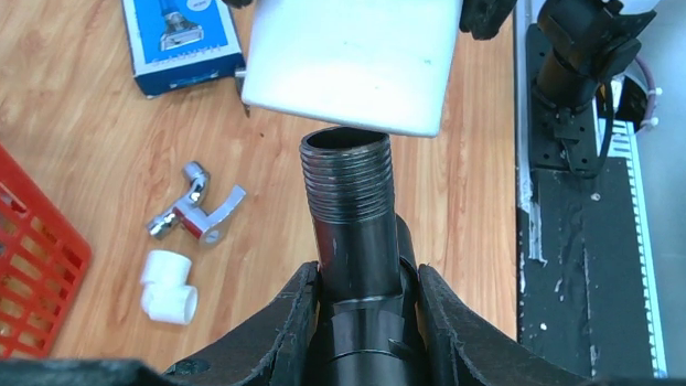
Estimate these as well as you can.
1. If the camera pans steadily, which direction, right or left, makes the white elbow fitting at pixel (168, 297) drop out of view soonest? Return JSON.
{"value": "right"}
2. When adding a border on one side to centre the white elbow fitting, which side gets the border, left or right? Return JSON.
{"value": "left"}
